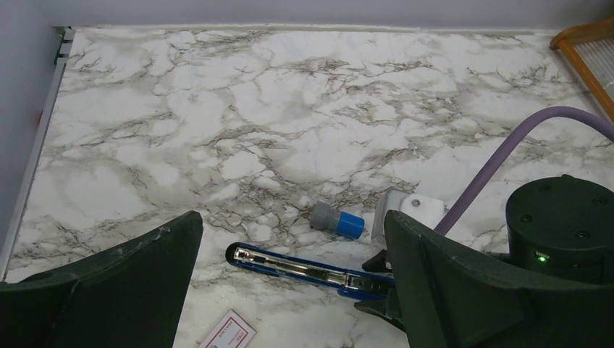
Between pixel (528, 214) and pixel (513, 185), the greater distance from the camera belongs to pixel (513, 185).
The camera is separated from pixel (599, 188) by 18.6 cm.
Of pixel (401, 29) and pixel (203, 321), the more distant from the viewpoint is pixel (401, 29).
The image puts pixel (30, 135) at a depth of 44.1 cm.
